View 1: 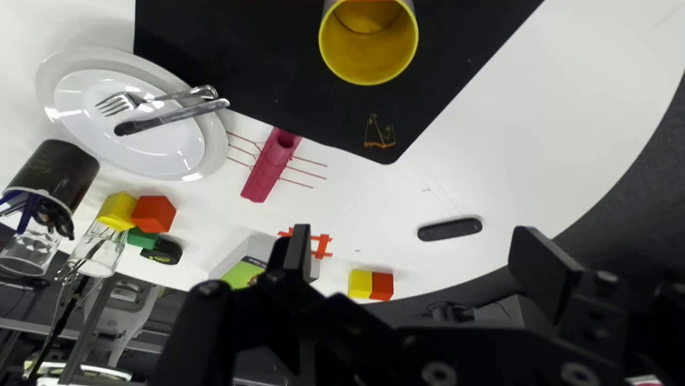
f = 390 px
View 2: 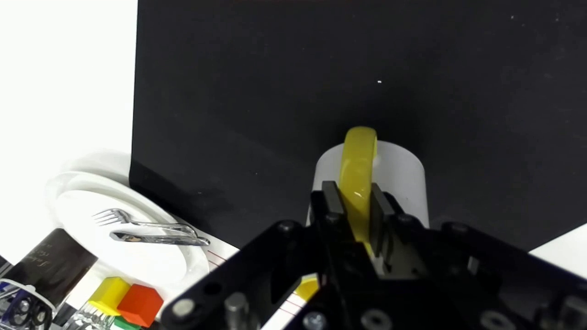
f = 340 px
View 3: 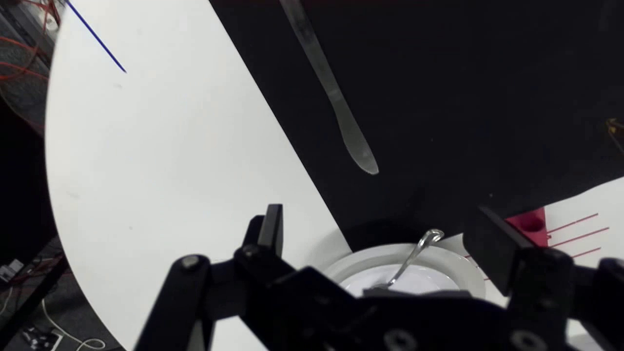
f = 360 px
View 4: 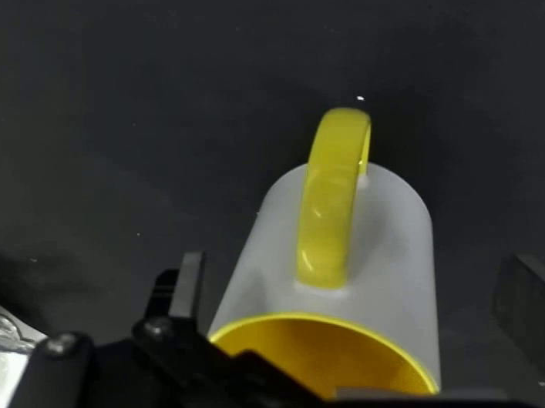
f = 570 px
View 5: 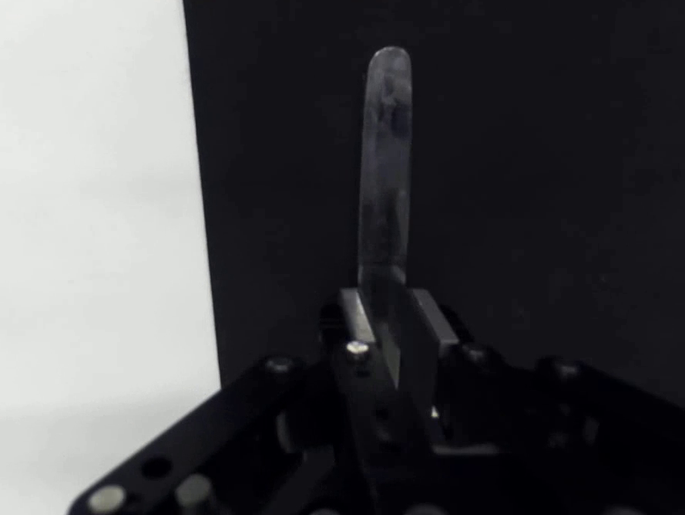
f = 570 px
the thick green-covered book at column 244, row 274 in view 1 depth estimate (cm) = 79.6
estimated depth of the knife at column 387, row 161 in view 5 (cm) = 17.6
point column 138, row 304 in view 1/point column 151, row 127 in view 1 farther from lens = point column 138, row 304 in view 1
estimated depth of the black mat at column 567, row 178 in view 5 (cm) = 17.8
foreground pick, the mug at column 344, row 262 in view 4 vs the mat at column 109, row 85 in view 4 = mug
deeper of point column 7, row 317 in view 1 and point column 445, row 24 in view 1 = point column 7, row 317 in view 1
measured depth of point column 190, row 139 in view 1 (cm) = 52.9
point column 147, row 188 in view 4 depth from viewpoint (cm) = 28.3
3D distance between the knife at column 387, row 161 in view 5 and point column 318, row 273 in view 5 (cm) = 4.2
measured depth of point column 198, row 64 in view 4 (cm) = 23.7
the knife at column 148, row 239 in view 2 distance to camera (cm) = 41.4
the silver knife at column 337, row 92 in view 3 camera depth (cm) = 33.0
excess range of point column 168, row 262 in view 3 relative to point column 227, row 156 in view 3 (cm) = 7.8
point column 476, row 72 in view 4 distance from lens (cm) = 21.2
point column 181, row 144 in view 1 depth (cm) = 54.2
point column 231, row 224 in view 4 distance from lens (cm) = 28.3
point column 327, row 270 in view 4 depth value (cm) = 16.6
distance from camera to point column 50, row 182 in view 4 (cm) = 29.6
